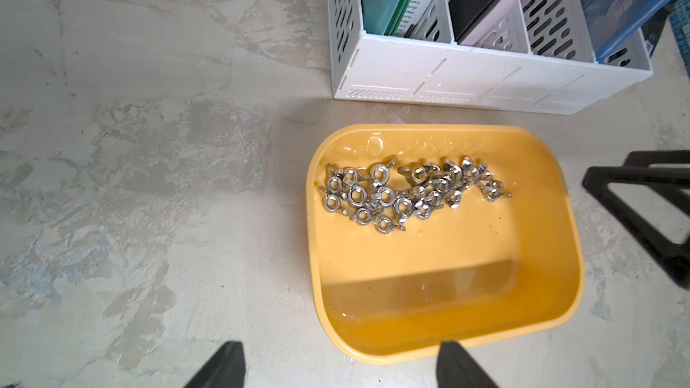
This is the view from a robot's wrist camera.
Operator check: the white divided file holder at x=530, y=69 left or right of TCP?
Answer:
Right, I think.
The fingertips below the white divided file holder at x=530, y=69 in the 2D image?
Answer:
Yes.
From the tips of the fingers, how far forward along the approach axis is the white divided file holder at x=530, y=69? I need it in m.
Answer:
It's 0.228 m.
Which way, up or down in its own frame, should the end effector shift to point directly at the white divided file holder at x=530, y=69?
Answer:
Go up.
